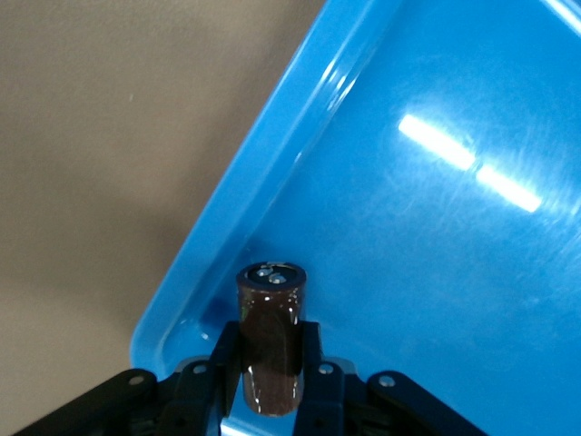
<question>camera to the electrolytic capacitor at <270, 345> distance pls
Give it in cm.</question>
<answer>Around 14 centimeters</answer>
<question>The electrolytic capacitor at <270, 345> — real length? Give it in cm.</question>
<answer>Around 6 centimeters</answer>
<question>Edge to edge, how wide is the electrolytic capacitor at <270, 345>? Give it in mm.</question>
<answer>Around 24 millimeters</answer>
